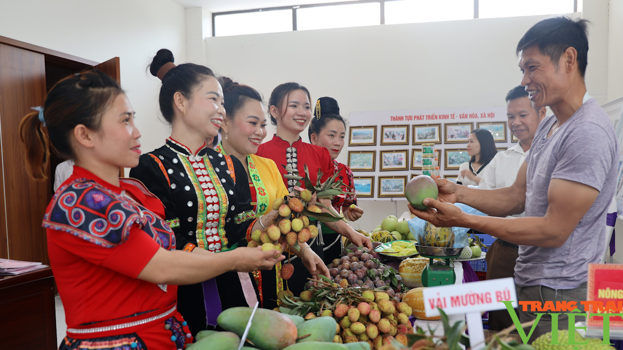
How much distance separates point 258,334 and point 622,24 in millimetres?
5620

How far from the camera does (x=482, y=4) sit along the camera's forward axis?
230 inches

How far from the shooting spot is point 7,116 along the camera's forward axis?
3.73m

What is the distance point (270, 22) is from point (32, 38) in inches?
140

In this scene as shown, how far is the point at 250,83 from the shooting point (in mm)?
6504

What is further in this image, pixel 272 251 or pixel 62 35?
pixel 62 35

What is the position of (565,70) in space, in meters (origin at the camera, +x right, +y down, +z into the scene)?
(0.88, -0.36, 1.38)

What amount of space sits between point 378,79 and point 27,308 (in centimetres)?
510

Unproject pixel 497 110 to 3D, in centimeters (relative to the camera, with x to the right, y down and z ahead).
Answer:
(256, -90, 551)

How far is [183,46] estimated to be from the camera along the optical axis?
6.64 metres

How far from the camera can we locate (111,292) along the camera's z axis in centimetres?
101

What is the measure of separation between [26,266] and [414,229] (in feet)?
7.46

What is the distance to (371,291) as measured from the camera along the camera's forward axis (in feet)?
4.69

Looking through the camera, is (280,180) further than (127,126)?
Yes

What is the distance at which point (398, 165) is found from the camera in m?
5.78

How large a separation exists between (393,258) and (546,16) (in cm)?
491

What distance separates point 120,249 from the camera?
0.94 metres

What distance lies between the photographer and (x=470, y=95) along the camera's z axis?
5781mm

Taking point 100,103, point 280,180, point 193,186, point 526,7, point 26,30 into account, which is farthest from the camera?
point 526,7

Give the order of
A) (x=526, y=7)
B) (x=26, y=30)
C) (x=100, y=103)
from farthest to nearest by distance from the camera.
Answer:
(x=526, y=7)
(x=26, y=30)
(x=100, y=103)

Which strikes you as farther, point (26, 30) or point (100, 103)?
point (26, 30)

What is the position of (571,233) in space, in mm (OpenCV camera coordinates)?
(874, 197, 1342)

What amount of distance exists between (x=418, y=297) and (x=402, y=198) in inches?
167
